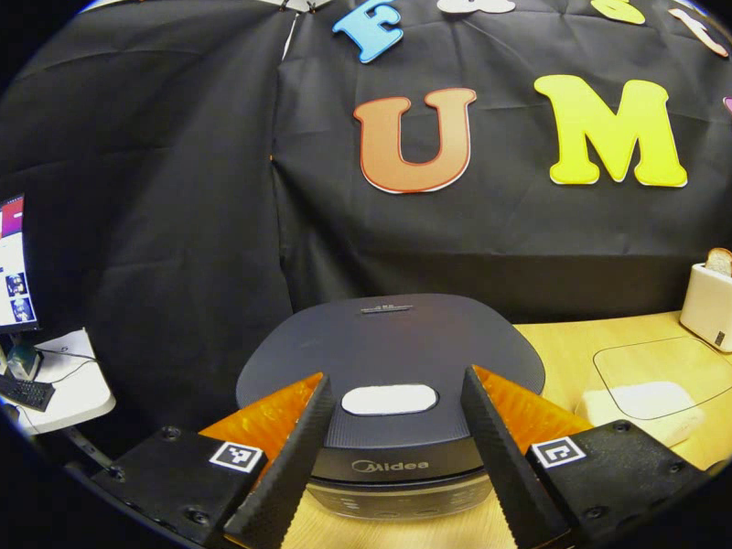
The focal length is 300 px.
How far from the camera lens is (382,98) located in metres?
0.626

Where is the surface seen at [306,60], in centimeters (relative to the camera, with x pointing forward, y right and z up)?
(69.4, -23.1, 78.6)

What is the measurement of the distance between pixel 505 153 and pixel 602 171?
21.5 centimetres

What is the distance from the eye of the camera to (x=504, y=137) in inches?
19.55

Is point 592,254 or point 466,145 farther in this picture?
point 466,145

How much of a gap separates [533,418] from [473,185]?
56.6 centimetres

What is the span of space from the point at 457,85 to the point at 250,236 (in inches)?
27.42

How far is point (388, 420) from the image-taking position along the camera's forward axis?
13.3 centimetres

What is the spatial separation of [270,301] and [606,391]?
806 mm

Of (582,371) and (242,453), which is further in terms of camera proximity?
(582,371)

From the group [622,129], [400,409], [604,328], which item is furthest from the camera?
[604,328]

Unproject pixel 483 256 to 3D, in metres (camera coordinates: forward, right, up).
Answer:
(0.575, 0.247, 0.041)

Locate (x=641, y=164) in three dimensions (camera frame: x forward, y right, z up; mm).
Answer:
(334, 538, 243)

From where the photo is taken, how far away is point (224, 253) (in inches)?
28.60

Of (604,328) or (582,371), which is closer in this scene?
(582,371)

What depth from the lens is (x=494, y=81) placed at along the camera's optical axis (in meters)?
0.467

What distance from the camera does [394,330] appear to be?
23.3 cm

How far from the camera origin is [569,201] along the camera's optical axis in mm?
459

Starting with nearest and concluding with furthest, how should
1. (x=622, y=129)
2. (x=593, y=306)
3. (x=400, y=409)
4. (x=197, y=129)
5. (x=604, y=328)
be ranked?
(x=400, y=409)
(x=622, y=129)
(x=604, y=328)
(x=593, y=306)
(x=197, y=129)

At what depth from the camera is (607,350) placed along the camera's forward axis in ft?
1.233

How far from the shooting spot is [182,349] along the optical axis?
2.213 ft

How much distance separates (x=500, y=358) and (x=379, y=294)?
0.563 meters

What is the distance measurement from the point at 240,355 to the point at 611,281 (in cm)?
97.5
